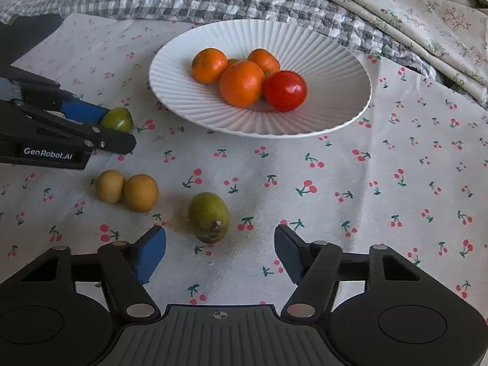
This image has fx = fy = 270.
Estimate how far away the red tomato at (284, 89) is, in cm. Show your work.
Physical span ≈ 3.6 cm
Edges: (274, 72), (296, 108)
Apparent span = √((296 − 274)² + (108 − 72)²) = 42 px
Distance from the camera = focal length × physical span / apparent span = 270 × 3.6 / 42 = 23.1 cm
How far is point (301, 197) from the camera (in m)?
0.196
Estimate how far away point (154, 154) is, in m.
0.228
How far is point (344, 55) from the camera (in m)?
0.260
